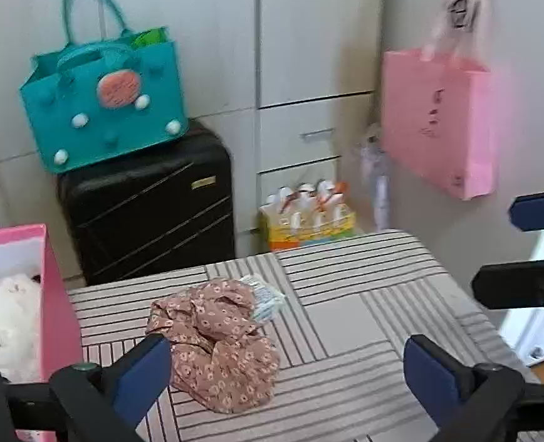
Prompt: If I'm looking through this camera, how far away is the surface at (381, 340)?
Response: It's roughly 370 mm from the lens.

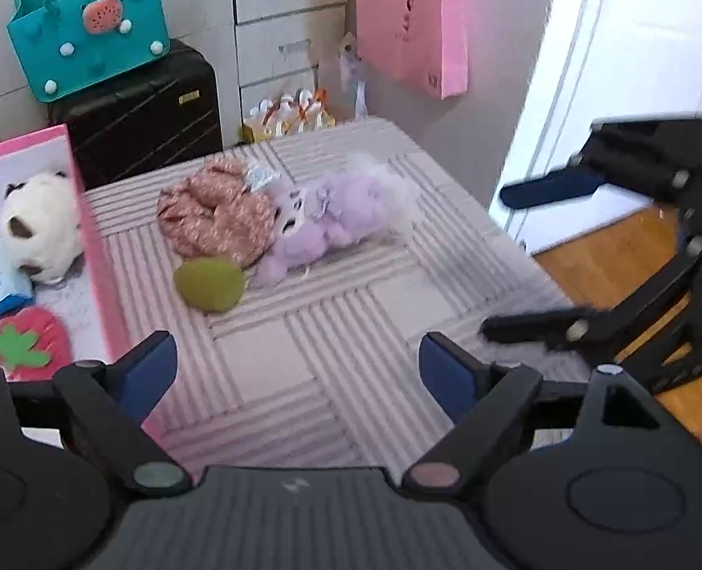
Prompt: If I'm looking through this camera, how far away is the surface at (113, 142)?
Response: It's roughly 812 mm from the lens.

